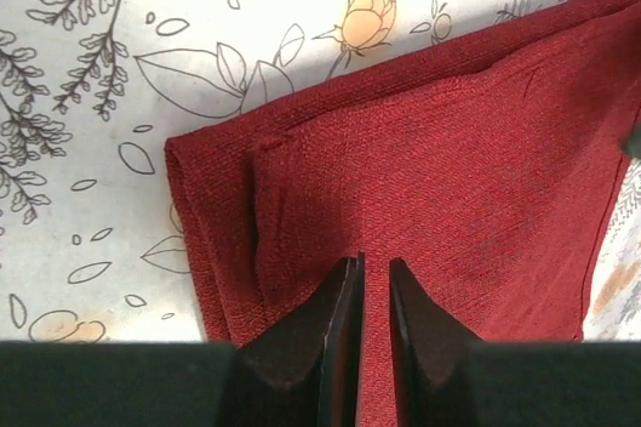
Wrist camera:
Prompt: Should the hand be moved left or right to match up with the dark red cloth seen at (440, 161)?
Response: Right

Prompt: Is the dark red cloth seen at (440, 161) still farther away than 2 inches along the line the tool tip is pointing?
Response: No

